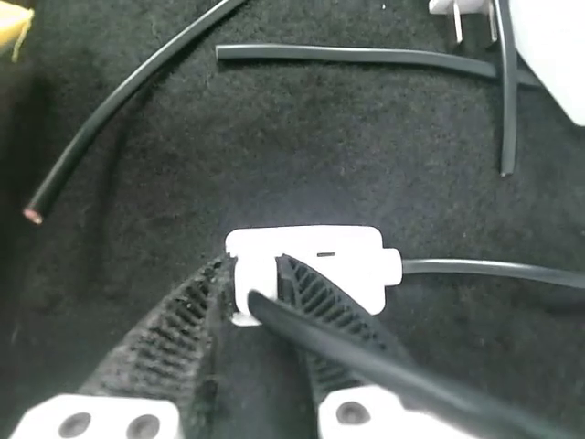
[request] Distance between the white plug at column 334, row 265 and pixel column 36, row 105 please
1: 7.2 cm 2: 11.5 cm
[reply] 2
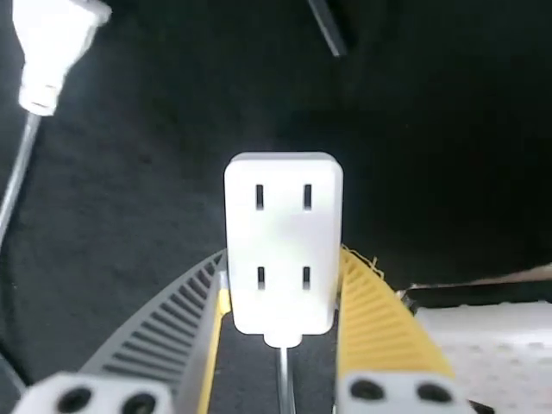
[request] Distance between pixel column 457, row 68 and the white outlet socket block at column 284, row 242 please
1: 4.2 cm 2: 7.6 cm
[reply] 2
